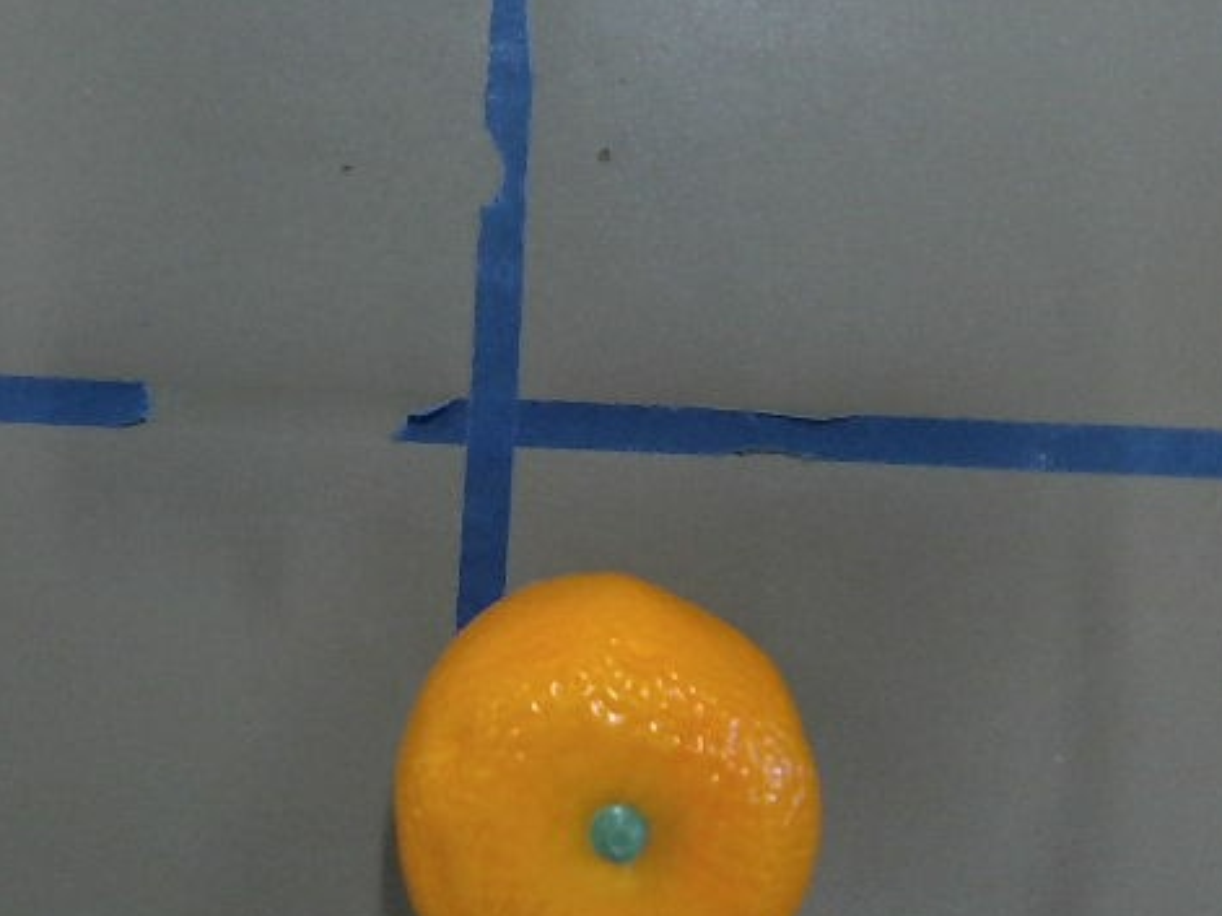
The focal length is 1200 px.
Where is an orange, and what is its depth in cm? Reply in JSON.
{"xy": [611, 808], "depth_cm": 18.7}
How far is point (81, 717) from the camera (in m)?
0.245
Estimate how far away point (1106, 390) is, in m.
0.245
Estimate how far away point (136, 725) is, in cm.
24.5
